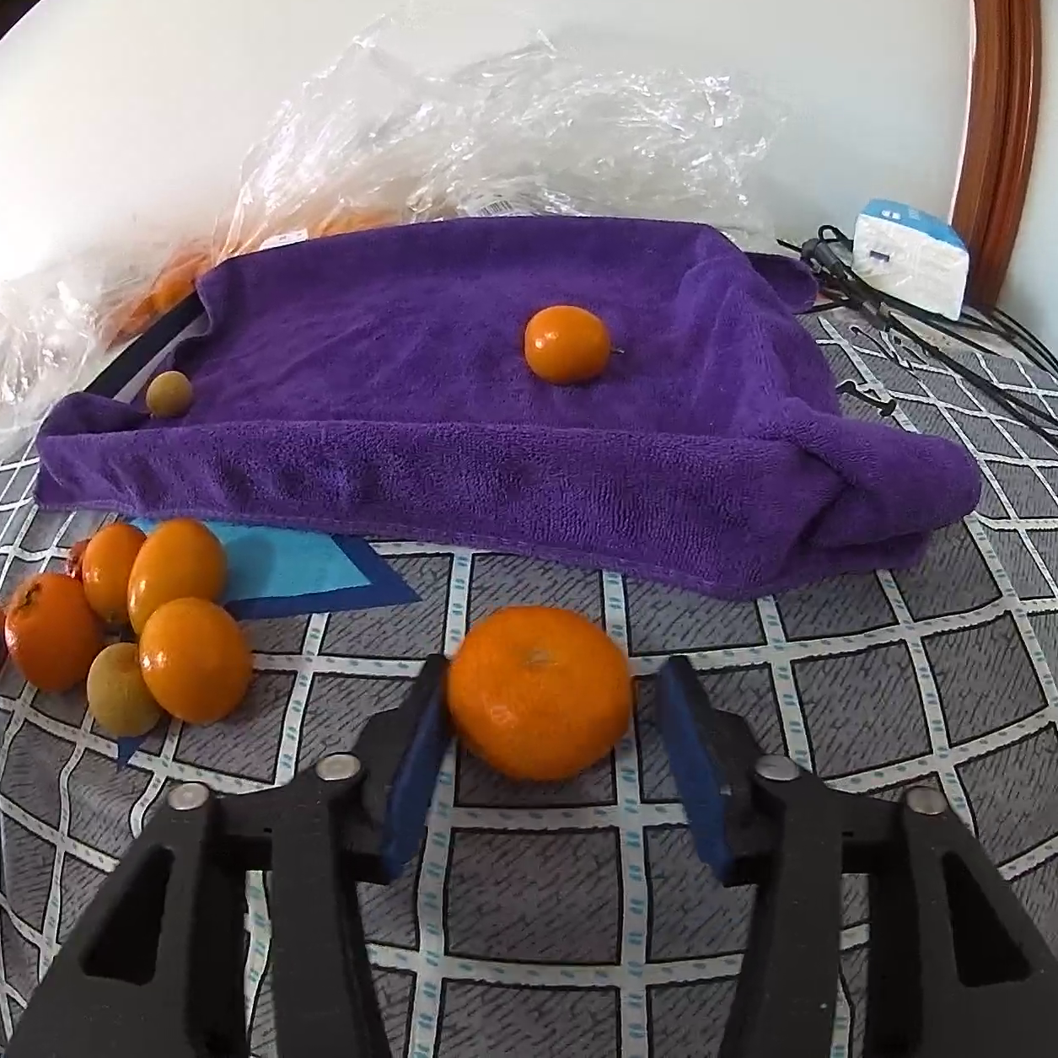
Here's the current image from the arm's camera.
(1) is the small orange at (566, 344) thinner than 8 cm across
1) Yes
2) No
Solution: 1) Yes
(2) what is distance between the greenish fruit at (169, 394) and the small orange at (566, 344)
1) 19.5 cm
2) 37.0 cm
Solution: 1) 19.5 cm
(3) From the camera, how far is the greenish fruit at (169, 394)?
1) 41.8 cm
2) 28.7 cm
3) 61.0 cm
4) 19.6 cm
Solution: 4) 19.6 cm
